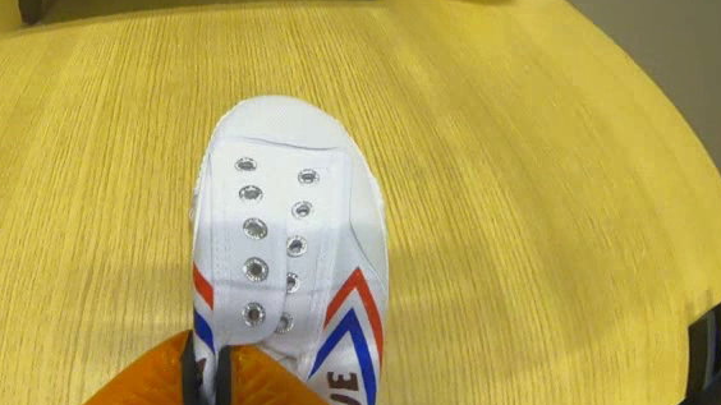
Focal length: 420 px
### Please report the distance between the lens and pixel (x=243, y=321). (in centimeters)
12.6

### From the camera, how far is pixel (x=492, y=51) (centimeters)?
31.5

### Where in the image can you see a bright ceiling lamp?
No bright ceiling lamp in this image

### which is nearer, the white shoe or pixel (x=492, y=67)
white shoe

